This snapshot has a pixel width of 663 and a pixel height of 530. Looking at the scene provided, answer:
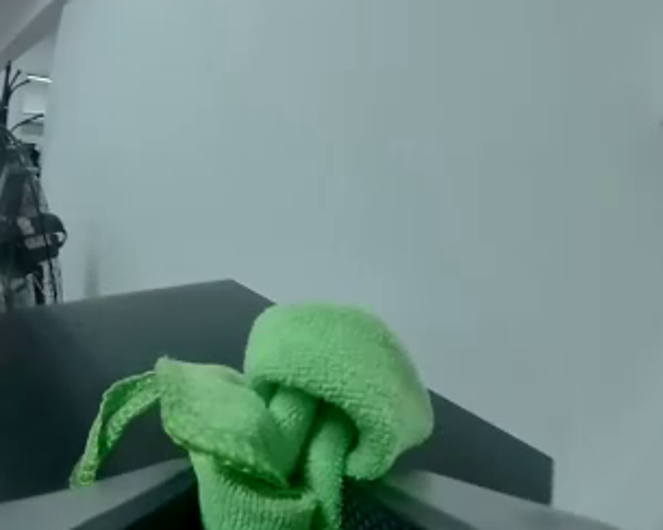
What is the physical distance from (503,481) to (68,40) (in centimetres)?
205.0

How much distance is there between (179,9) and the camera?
29.75 inches

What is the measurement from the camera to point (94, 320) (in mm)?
240

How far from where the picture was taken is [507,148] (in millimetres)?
470

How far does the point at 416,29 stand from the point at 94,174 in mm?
1146

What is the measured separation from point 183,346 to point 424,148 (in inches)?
18.35

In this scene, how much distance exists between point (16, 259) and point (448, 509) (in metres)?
1.310

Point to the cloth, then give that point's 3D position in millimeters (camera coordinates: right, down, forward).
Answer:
[281, 455], at (-11, 48, 73)

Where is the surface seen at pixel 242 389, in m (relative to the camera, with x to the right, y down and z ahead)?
(-0.022, 0.032, 0.078)

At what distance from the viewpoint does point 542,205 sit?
0.455 metres

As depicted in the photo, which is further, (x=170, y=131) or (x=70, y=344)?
(x=170, y=131)

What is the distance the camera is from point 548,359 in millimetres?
457

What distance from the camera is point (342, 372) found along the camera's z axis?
3.03 inches

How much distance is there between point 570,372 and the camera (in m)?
0.441

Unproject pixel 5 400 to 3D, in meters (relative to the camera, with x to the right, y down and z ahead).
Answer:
(-0.189, 0.076, 0.125)

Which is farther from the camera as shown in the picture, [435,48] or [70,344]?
[435,48]

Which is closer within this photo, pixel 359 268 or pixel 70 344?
pixel 70 344

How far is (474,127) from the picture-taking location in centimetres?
48.8
